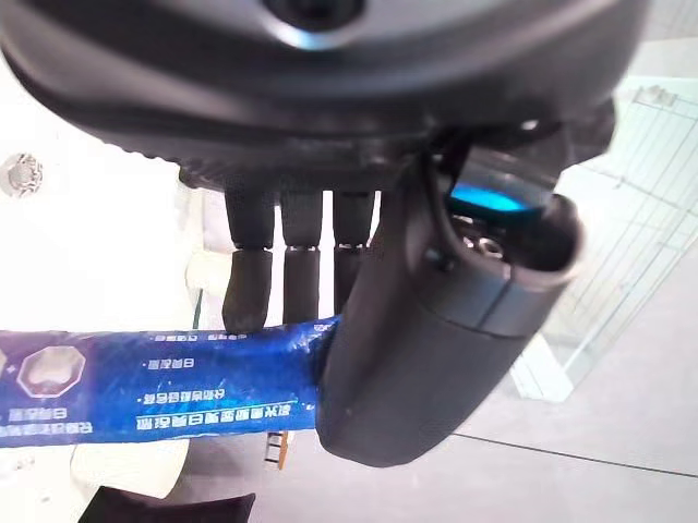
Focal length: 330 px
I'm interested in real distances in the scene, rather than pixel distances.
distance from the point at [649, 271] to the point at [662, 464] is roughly 566 mm
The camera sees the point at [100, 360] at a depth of 105 mm.
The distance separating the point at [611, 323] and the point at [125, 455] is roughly 894 mm.
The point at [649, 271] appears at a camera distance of 647 mm.
